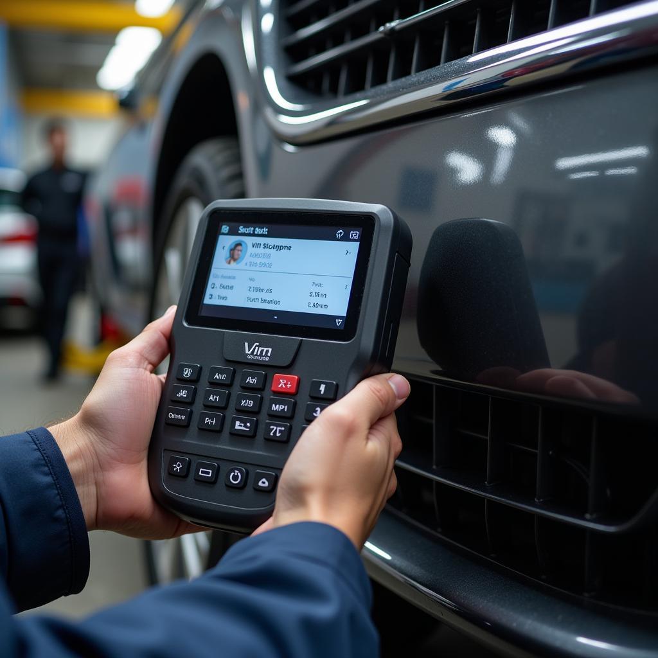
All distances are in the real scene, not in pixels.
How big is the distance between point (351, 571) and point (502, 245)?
1.02 ft

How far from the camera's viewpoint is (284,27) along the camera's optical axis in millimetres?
1056

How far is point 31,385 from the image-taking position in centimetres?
348

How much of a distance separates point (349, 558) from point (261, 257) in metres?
0.38

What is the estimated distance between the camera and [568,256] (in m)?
0.59

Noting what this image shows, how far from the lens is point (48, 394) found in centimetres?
328

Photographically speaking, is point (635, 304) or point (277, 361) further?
point (277, 361)

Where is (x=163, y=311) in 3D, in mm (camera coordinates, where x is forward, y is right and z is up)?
(1449, -332, 35)

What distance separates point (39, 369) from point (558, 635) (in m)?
3.87

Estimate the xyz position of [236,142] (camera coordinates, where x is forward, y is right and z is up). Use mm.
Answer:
(1270, -162, 328)

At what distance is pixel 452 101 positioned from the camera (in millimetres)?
681

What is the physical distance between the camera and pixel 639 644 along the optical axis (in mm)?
540

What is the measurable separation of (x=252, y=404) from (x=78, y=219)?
11.7ft

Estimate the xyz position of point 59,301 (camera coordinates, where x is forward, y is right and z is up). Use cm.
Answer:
(379, -142, 14)

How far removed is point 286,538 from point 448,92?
433 mm

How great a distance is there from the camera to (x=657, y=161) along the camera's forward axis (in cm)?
52

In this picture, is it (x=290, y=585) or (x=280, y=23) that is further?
(x=280, y=23)

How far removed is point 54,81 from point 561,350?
16024 millimetres

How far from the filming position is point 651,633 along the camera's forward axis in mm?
554

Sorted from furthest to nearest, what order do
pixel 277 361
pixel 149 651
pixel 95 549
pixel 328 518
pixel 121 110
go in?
pixel 121 110 → pixel 95 549 → pixel 277 361 → pixel 328 518 → pixel 149 651

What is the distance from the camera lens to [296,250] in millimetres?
758

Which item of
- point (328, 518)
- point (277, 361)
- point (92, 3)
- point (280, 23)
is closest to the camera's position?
point (328, 518)
